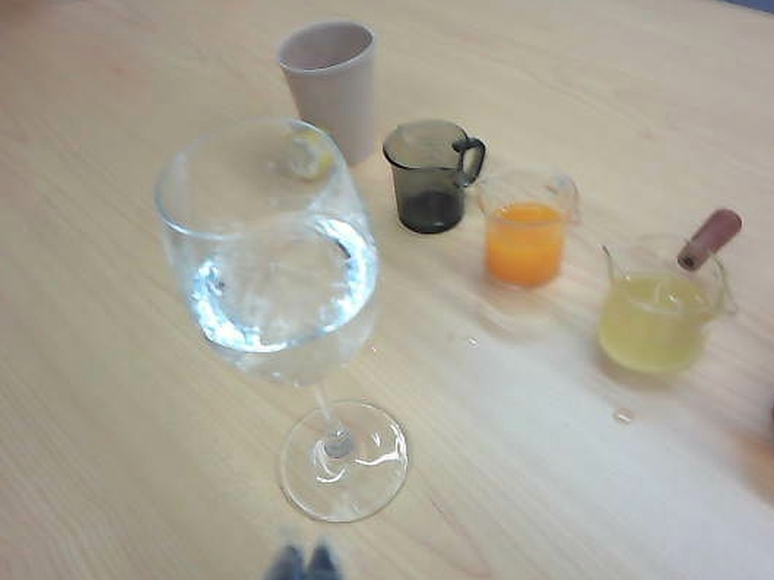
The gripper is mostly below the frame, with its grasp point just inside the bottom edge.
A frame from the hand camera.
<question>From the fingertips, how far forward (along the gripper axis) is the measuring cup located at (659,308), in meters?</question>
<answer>about 0.249 m</answer>
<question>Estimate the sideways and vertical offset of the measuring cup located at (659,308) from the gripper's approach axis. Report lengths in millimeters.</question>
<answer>right 161 mm and down 112 mm</answer>
